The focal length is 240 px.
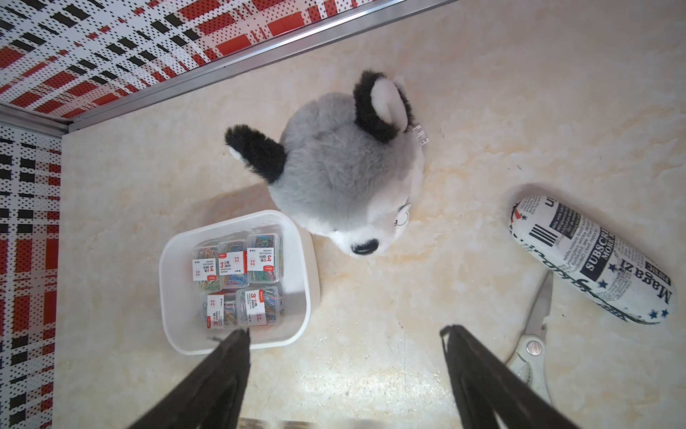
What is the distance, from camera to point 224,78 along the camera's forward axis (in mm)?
460

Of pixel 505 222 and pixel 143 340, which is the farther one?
pixel 143 340

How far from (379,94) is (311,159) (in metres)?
0.052

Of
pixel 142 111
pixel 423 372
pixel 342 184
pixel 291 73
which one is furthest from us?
pixel 142 111

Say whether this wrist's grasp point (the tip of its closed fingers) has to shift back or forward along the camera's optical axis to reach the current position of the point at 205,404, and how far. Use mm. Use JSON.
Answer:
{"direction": "back", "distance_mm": 27}

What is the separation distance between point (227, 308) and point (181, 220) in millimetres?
192

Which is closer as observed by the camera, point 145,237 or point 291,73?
point 291,73

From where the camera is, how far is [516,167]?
30.7 cm

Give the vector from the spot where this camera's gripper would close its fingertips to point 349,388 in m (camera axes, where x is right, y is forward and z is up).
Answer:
(0.005, 0.247, -0.186)

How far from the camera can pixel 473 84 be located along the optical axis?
0.329 metres

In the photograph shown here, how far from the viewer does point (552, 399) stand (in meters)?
0.277

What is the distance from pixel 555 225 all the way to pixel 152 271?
64.2cm

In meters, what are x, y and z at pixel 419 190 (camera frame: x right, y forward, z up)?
(0.104, 0.337, 0.027)

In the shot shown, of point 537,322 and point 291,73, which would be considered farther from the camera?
point 291,73

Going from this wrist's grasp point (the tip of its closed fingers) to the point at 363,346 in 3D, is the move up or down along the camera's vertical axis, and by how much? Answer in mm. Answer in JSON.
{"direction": "down", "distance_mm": 129}

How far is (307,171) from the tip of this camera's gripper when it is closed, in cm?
9.4

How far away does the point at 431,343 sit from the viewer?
0.318 m

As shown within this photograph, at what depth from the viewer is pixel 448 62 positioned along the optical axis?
1.117ft

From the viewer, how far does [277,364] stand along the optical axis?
375mm

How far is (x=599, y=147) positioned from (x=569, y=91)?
7.3 centimetres

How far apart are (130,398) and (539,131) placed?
79.0 centimetres

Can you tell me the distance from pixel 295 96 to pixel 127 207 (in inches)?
16.40

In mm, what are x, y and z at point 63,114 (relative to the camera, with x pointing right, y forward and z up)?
(-686, 581, 217)

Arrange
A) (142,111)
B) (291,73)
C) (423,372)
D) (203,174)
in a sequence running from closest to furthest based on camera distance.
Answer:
(423,372)
(291,73)
(203,174)
(142,111)

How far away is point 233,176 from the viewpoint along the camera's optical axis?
1.405 ft

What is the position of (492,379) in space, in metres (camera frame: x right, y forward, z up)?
(0.042, 0.068, -0.045)

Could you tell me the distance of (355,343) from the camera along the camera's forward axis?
345 millimetres
